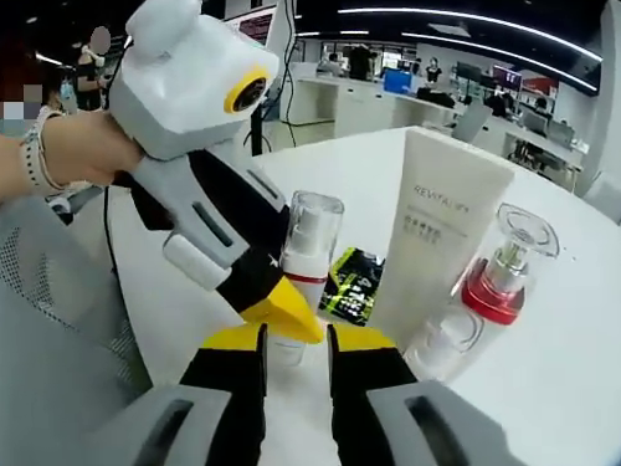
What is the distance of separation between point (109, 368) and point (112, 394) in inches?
1.16

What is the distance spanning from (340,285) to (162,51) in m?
0.26

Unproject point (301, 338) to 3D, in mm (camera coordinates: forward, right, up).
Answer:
(139, -5, -60)

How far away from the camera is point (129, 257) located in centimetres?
29.0

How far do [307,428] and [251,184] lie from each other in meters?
0.18

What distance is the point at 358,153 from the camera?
0.65m

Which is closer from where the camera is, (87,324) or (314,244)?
(314,244)

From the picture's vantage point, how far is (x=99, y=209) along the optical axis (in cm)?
38.2

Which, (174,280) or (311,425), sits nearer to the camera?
(311,425)

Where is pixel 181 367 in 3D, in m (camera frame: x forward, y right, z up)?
(0.190, -0.111, -0.122)

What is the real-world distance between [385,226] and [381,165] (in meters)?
0.26

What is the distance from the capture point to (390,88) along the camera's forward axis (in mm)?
2350

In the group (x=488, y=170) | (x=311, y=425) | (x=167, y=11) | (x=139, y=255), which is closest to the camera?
(x=167, y=11)

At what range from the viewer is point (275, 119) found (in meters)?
3.67

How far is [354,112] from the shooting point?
8.712 ft

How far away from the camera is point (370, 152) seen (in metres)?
0.67

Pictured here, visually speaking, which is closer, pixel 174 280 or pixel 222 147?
pixel 222 147

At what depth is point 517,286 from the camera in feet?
0.34

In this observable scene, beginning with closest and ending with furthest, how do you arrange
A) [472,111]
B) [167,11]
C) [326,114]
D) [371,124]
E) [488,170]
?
1. [167,11]
2. [488,170]
3. [472,111]
4. [371,124]
5. [326,114]

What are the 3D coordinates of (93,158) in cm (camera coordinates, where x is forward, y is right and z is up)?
(10.6, -12.2, 3.9)

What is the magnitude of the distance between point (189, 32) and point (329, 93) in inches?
151.78

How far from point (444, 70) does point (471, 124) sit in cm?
376.5

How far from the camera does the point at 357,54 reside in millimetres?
3390
